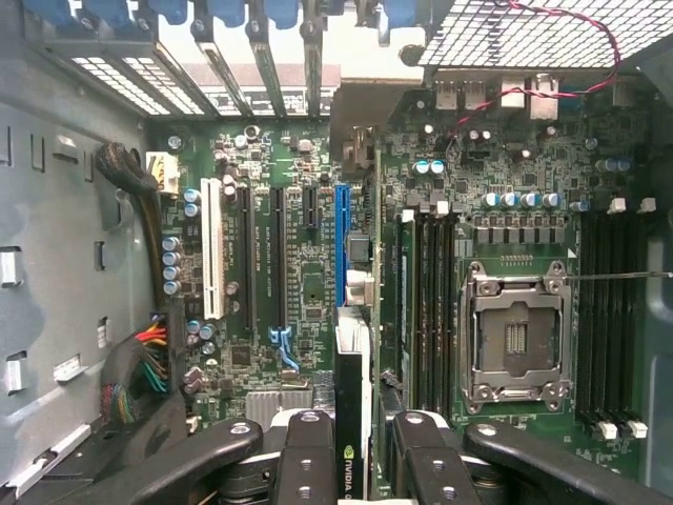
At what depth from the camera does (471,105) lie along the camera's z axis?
0.250 m

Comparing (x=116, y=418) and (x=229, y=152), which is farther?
(x=229, y=152)

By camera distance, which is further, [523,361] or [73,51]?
[523,361]

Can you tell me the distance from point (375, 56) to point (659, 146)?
0.248 meters

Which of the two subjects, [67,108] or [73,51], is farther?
[67,108]

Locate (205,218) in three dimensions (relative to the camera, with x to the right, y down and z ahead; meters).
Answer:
(-0.079, -0.024, 0.252)

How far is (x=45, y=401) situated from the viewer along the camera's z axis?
162 millimetres

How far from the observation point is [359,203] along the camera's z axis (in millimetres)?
268

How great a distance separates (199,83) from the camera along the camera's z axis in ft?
0.657

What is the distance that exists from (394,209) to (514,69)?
0.105m

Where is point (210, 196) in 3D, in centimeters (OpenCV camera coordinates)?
(-7.6, -3.7, 25.2)

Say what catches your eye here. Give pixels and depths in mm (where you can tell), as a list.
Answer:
- green motherboard (284, 295): 260 mm
- silver CPU socket (512, 337): 275 mm
- gpu (350, 368)

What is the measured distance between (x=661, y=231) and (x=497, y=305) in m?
0.118

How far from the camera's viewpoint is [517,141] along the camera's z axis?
26.8 centimetres

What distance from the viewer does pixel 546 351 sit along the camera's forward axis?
0.276 m

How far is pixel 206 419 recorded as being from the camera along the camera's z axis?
0.271 metres

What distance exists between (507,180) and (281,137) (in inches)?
5.89

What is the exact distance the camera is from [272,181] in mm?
264
